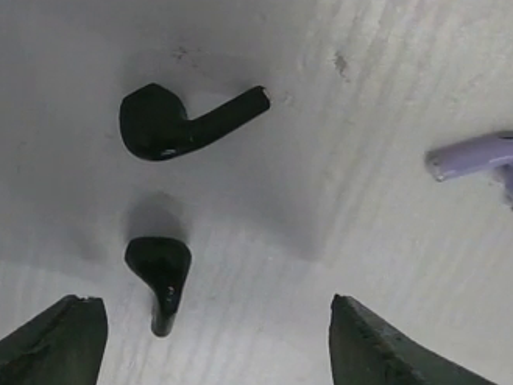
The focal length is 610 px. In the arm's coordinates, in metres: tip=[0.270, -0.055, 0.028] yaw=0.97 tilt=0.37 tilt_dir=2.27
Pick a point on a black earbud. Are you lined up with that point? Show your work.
Black earbud: at (159, 131)
Where the gripper would land: (206, 275)
Gap right in the picture ≈ -0.011 m
Gap up in the picture ≈ 0.044 m
Picture right, in the arm's axes = (cos(yaw), sin(yaw)) = (cos(0.97), sin(0.97)) = (0.565, 0.825)
Picture up, in the arm's axes = (-sin(yaw), cos(yaw)) = (-0.825, 0.565)
Move = gap right × picture right + gap up × picture up = -0.011 × (0.565, 0.825) + 0.044 × (-0.825, 0.565) = (-0.043, 0.016) m
Target = tip + move = (0.270, -0.055) + (-0.043, 0.016) = (0.227, -0.039) m
Distance to move = √((-0.043)² + 0.016²) = 0.046 m
Lined up (within 0.02 m)? 0.046 ≥ 0.02, so no
